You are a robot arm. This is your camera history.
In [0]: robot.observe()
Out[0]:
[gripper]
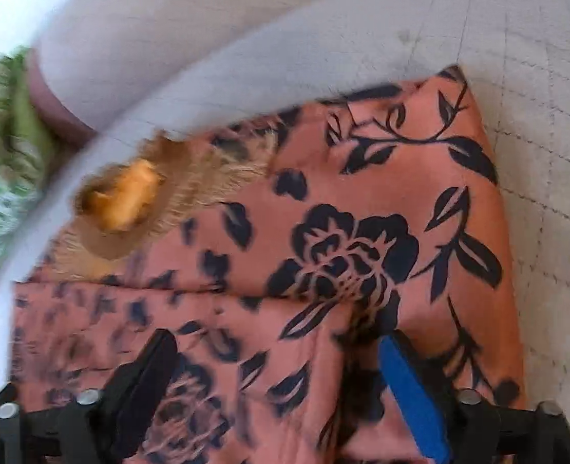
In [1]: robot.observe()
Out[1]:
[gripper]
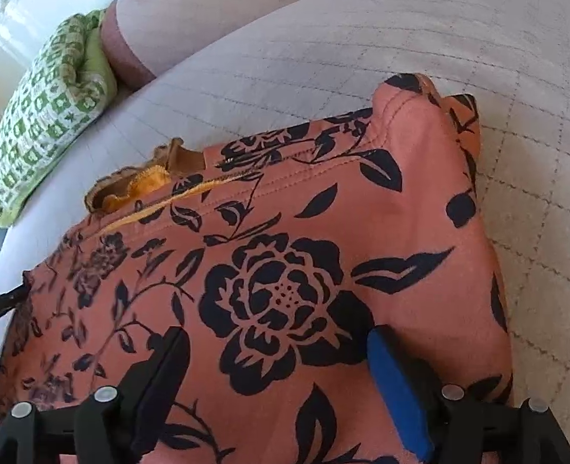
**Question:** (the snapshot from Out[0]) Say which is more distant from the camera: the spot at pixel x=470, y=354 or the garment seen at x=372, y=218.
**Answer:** the garment seen at x=372, y=218

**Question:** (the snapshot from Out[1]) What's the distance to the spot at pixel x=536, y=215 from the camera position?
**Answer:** 5.0 inches

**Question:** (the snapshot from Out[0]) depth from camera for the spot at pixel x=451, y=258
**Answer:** 4.4 inches

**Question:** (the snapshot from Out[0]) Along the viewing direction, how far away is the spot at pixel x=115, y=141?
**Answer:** 15.2 inches

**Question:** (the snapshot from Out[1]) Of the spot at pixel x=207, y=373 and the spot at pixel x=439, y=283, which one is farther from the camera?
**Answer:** the spot at pixel x=207, y=373

